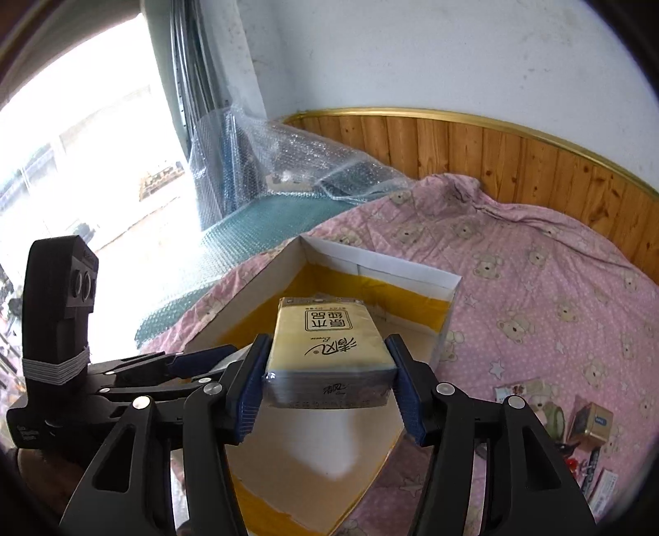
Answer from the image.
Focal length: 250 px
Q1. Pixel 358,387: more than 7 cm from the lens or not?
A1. yes

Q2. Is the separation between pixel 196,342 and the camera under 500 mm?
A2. yes

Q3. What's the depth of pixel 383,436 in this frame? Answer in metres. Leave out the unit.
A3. 0.242

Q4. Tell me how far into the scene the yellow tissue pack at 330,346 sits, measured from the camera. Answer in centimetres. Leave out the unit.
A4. 10.5

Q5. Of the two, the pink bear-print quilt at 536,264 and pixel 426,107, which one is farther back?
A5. pixel 426,107

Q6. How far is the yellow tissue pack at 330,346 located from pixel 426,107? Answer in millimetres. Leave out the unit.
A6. 637

